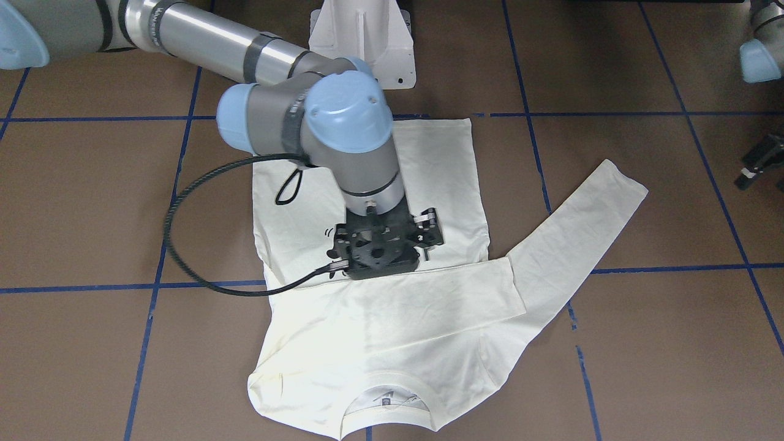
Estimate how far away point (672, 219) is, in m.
0.92
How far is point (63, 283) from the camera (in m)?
0.81
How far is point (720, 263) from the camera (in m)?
0.89
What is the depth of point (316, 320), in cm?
78.1
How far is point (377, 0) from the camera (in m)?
0.91
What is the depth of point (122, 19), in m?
0.59
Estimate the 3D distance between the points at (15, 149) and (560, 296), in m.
1.20
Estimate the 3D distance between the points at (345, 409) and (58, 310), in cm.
56.2
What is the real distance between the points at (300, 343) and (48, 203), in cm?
61.4
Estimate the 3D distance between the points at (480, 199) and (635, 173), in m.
0.38
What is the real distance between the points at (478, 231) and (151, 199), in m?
0.68
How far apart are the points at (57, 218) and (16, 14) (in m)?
0.49
